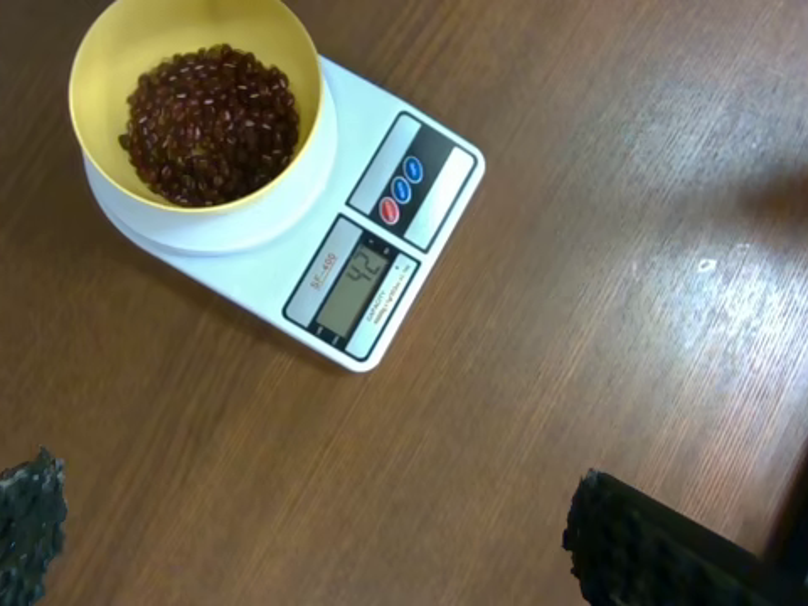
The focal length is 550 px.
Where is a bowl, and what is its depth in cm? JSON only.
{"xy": [147, 31], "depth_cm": 28.1}
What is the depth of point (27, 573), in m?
0.085
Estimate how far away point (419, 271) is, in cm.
31.8
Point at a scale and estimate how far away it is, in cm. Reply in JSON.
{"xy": [318, 258], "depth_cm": 31.1}
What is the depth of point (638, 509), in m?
0.081
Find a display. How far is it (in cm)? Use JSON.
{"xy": [364, 271], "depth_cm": 31.4}
